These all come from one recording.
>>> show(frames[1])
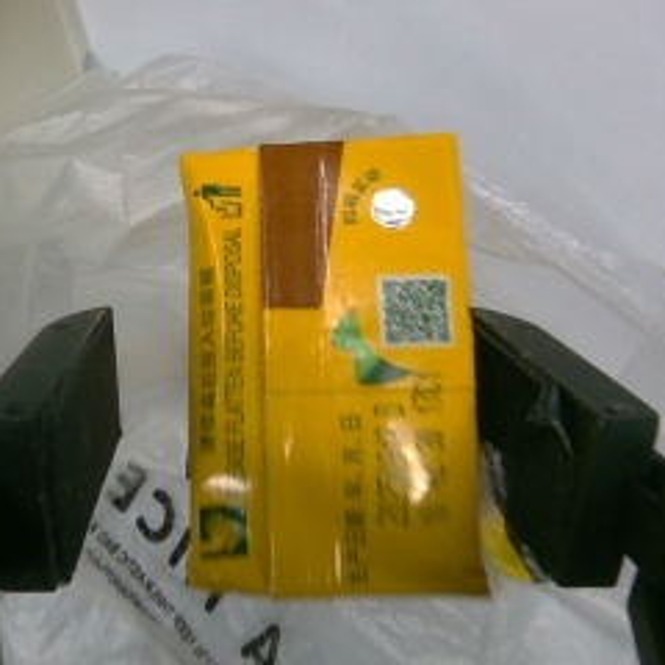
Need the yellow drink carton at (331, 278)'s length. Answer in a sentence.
Along its longest axis, the yellow drink carton at (331, 278) measures 2.4 in.
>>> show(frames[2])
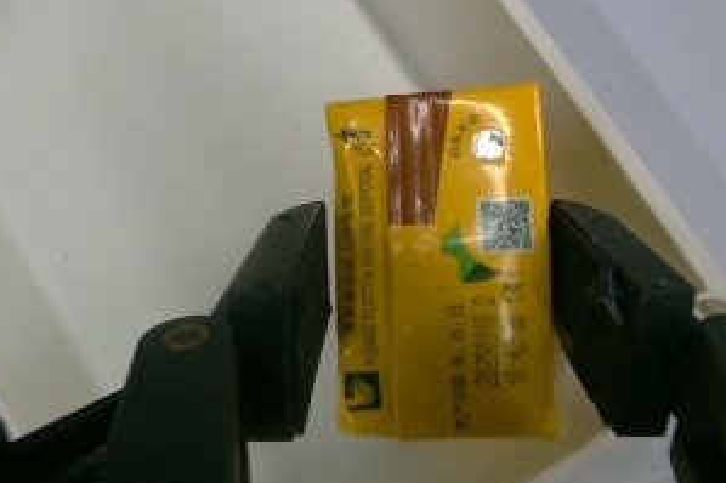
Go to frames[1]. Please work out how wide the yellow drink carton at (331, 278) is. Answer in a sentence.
The breadth of the yellow drink carton at (331, 278) is about 1.5 in.
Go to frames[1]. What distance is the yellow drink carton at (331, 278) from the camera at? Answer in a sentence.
From the look of it, the yellow drink carton at (331, 278) is 3.2 in from the camera.
